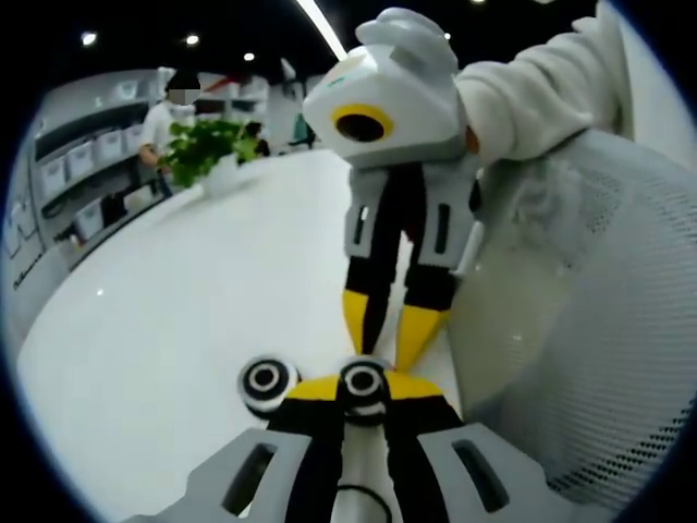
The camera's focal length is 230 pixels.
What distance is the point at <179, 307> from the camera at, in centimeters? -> about 20.8 centimeters
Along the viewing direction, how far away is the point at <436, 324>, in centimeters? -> about 12.0 centimeters
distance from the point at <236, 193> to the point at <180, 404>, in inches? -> about 26.7 inches
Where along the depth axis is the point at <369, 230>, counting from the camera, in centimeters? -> about 14.5 centimeters
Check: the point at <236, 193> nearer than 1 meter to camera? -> yes
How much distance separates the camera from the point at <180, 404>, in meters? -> about 0.115 meters
